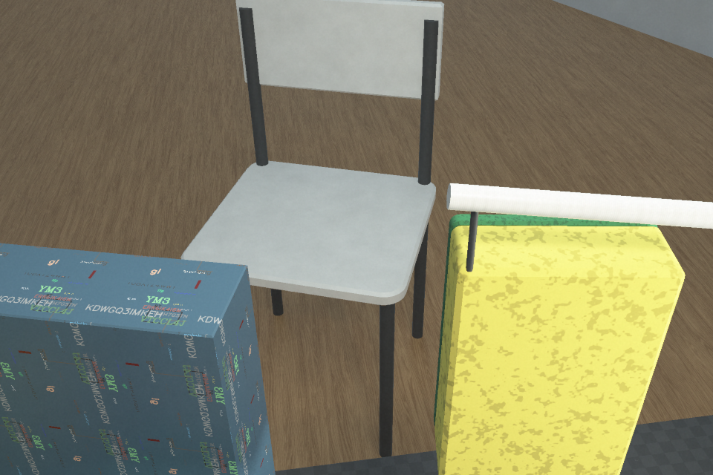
Prompt: The sponge at (549, 343) or the point at (474, 56): which one is nearer the camera?
Response: the sponge at (549, 343)

Prompt: Which is nearer to the camera, would you say: the point at (3, 468) or the point at (200, 64)?
Response: the point at (3, 468)

Prompt: Please tell me the depth of the point at (460, 80) as seen from the camera. A rough figure will do.
Response: about 317 centimeters

